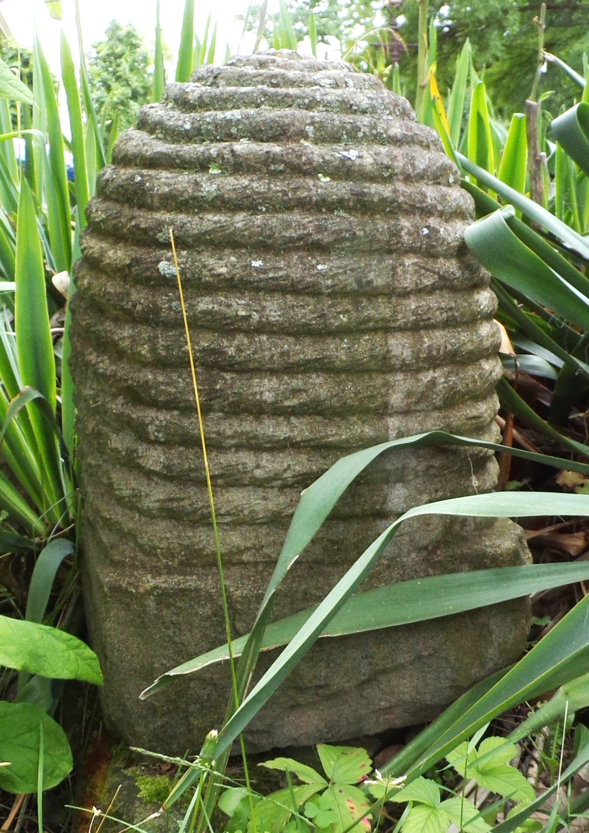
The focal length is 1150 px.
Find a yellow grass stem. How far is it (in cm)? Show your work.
Position in the image: (211, 499)
Edges: (170, 228), (249, 795)
Span in the image = √((249 - 170)² + (795 - 228)²) = 572 px
Real span ≈ 38.4 cm
Depth = focal length · real span / span in the image = 1150 · 38.4 / 572 = 77.2 cm
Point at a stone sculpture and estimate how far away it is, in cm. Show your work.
Position in the image: (282, 396)
Edges: (282, 51), (282, 741)
Span in the image = 741 - 51 = 690 px
Real span ≈ 48.9 cm
Depth = focal length · real span / span in the image = 1150 · 48.9 / 690 = 81.5 cm
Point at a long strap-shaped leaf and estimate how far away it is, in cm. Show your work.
Position in the image: (36, 344)
Edges: (22, 182), (54, 521)
Span in the image = √((54 - 22)² + (521 - 182)²) = 341 px
Real span ≈ 28.5 cm
Depth = focal length · real span / span in the image = 1150 · 28.5 / 341 = 96.1 cm
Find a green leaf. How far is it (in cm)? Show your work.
Position in the image: (55, 170)
Edges: (35, 37), (65, 270)
Span in the image = √((65 - 35)² + (270 - 37)²) = 235 px
Real span ≈ 22.4 cm
Depth = focal length · real span / span in the image = 1150 · 22.4 / 235 = 109.6 cm
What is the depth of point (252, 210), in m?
0.781
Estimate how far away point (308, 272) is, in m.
0.781
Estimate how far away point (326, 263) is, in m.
0.784
